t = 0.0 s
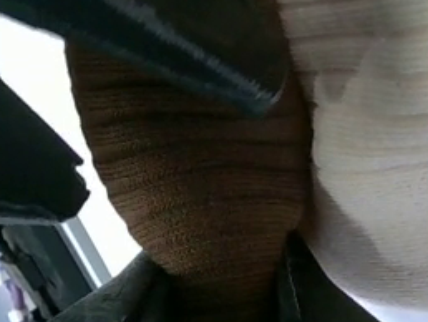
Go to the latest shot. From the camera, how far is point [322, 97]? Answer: 12.0 centimetres.
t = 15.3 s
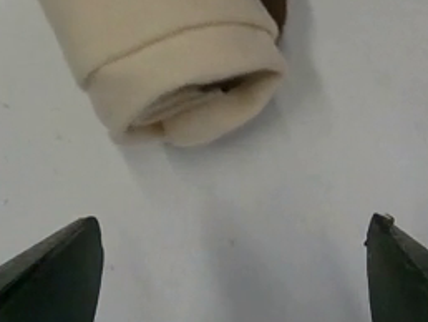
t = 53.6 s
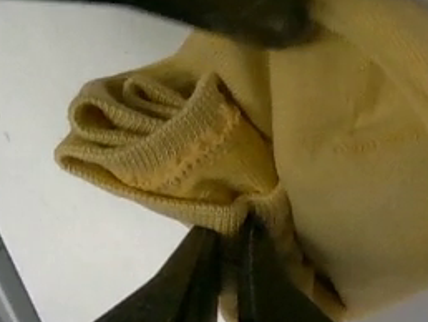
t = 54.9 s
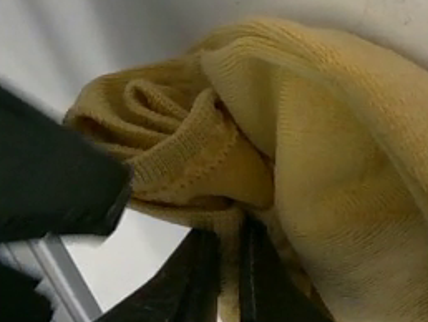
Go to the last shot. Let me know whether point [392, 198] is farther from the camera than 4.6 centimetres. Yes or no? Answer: Yes.
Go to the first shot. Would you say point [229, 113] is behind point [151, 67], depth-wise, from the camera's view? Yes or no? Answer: Yes.
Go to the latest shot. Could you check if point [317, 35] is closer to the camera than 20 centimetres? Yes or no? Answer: Yes.
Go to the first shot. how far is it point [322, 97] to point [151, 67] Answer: 4.8 centimetres.
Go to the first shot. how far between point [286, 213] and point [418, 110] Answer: 3.0 centimetres.
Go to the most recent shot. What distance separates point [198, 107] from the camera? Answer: 12.5 centimetres.
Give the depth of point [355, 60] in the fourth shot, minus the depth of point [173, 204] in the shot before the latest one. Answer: -3.4 centimetres.
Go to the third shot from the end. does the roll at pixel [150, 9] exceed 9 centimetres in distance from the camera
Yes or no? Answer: Yes.
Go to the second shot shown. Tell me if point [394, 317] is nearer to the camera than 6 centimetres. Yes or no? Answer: No.
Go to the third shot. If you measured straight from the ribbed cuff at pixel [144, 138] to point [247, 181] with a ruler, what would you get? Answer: 2.3 centimetres.
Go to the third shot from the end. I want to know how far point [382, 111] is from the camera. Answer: 20.9 centimetres.
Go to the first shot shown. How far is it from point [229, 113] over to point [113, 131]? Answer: 2.1 centimetres.
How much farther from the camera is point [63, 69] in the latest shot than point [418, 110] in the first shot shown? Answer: 7.9 centimetres.
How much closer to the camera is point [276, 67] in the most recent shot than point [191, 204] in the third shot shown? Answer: 2.3 centimetres.
